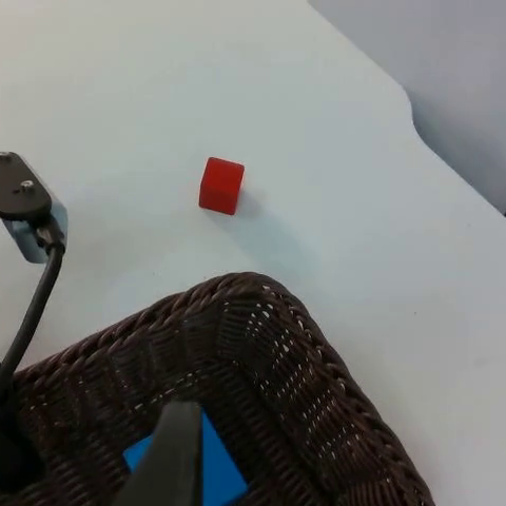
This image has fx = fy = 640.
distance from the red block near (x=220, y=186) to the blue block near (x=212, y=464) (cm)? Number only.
21
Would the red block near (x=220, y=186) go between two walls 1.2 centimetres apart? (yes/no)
No.
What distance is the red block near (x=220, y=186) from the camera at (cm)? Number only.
47
